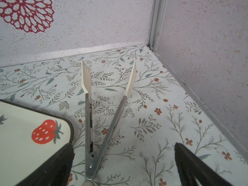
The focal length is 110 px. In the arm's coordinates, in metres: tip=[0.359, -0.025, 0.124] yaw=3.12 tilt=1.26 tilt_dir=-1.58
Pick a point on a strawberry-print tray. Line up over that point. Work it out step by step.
Strawberry-print tray: at (16, 115)
Where the gripper would land: (127, 173)
Gap right in the picture ≈ -0.252 m
Gap up in the picture ≈ 0.105 m
Picture right, in the arm's axes = (cos(yaw), sin(yaw)) = (cos(3.12), sin(3.12)) = (-1.000, 0.022)
Picture up, in the arm's axes = (-sin(yaw), cos(yaw)) = (-0.022, -1.000)
Move = gap right × picture right + gap up × picture up = -0.252 × (-1.000, 0.022) + 0.105 × (-0.022, -1.000) = (0.250, -0.111) m
New position = tip + move = (0.359, -0.025) + (0.250, -0.111) = (0.609, -0.136) m
Distance to move = √(0.250² + (-0.111)²) = 0.274 m
Lined up before moving (within 0.02 m)? 0.274 ≥ 0.02, so no
